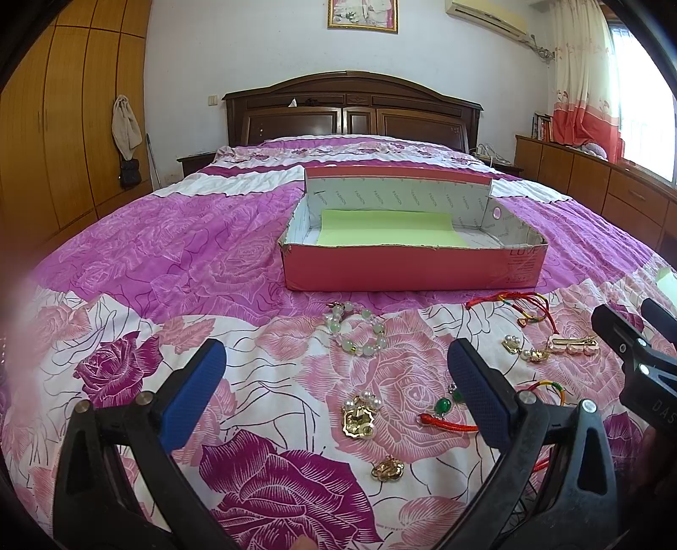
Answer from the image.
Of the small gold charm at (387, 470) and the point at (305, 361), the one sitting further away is the point at (305, 361).
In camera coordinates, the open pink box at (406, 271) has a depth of 215 mm.
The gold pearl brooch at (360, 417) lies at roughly 128 mm from the camera.
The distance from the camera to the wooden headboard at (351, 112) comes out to 1653 mm.
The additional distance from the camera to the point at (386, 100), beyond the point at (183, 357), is 1489 mm.
